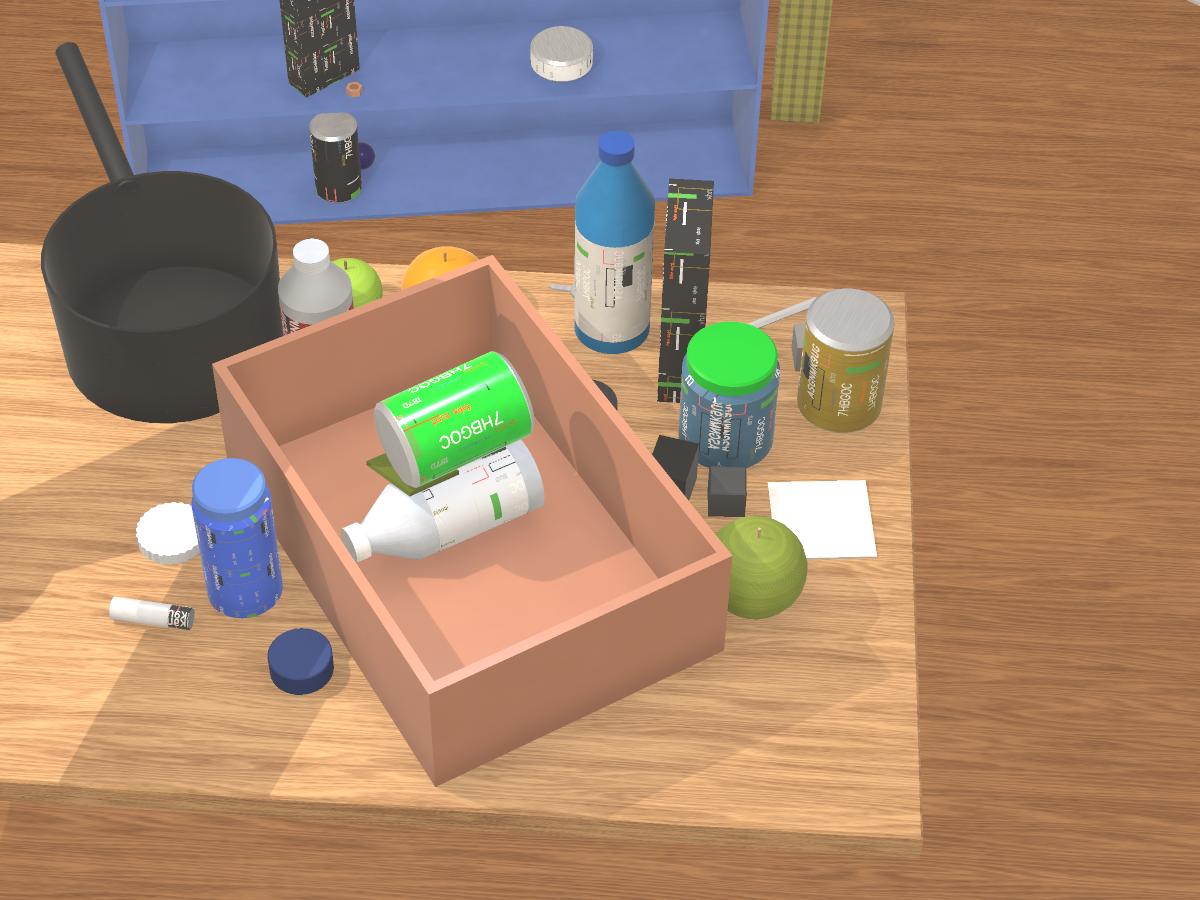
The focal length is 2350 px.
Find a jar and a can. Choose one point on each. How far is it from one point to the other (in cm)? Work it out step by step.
Jar: at (729, 394), depth ≈ 193.0 cm
Can: at (845, 360), depth ≈ 196.2 cm
Difference in the image plane ≈ 10.3 cm
Depth difference = 196.2 - 193.0 = 3.2 cm
Distance = sqrt(difference in the image plane^2 + depth difference^2) = sqrt(10.3^2 + 3.2^2) = 10.8 cm
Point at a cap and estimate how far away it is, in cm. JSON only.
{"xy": [168, 534], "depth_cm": 193.4}
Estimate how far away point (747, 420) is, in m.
1.952
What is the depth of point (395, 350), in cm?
200.7
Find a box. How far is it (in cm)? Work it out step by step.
Location: (683, 278)
Edge pixels: (679, 402), (690, 180)
Apparent size = sqrt((690 - 679)^2 + (402 - 180)^2) = 222 px
Real size ≈ 20.0 cm
Depth = focal length * real size / apparent size = 2350 * 20.0 / 222 = 211.7 cm
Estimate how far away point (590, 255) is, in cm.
201.3
